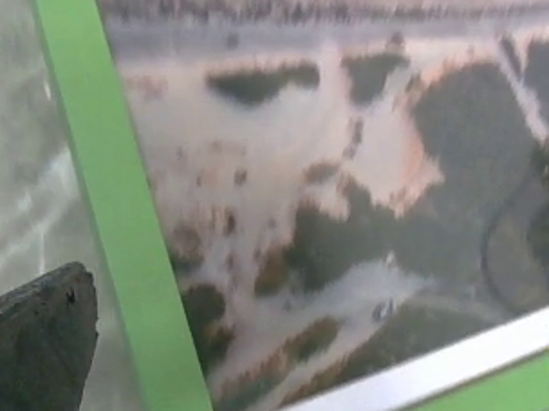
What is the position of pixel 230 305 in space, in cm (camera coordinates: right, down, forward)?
(-1.6, 3.7, 29.3)

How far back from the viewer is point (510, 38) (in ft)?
1.172

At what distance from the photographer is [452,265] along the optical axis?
12.75 inches

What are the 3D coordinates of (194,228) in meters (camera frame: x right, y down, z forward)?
(-0.029, 0.008, 0.294)

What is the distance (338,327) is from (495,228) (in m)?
0.086

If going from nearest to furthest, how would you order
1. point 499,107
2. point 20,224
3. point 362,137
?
point 20,224, point 362,137, point 499,107

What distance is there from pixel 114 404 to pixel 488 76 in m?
0.211

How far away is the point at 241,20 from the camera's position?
31.8cm

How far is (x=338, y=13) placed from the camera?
332 millimetres

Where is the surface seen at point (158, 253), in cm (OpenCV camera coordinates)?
(-4.1, 1.7, 28.4)

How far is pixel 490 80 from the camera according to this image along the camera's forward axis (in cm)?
34.9

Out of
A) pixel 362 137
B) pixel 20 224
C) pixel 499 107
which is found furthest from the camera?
pixel 499 107

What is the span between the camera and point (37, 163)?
29.3 cm

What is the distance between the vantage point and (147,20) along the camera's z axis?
1.004 ft

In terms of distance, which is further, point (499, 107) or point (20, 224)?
point (499, 107)

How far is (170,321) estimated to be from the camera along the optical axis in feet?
0.924

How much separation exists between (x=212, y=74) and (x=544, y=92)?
0.520 feet

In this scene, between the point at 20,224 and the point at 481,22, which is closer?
the point at 20,224

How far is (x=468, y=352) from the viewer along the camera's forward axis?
1.039 ft

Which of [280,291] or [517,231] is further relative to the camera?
[517,231]

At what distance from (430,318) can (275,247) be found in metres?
0.071

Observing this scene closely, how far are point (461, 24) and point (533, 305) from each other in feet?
0.432
